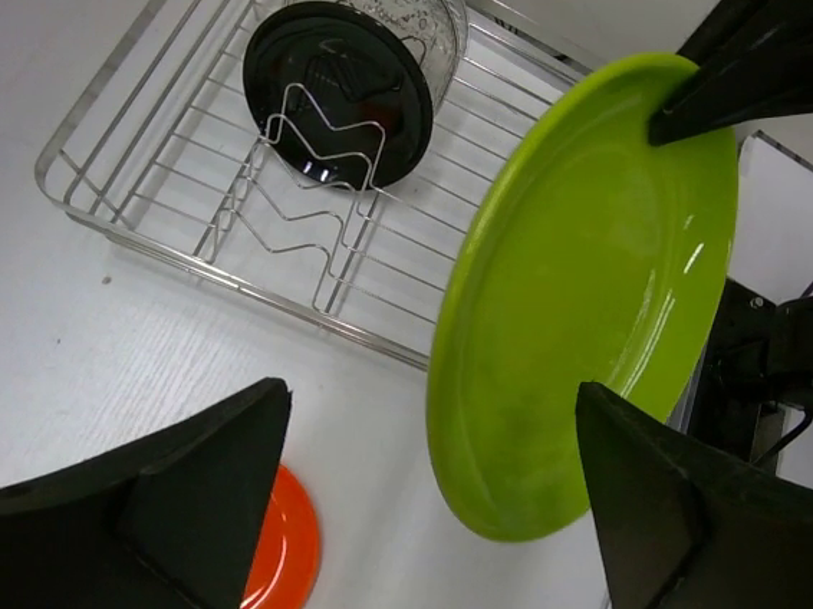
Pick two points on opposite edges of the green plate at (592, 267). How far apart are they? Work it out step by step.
True span: about 14.7 cm
Edges: (494, 539), (670, 55)
Span in the image = sqrt((670 - 494)^2 + (539 - 55)^2) = 515 px
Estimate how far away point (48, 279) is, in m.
0.418
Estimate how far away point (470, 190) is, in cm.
54.3
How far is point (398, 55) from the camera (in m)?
0.399
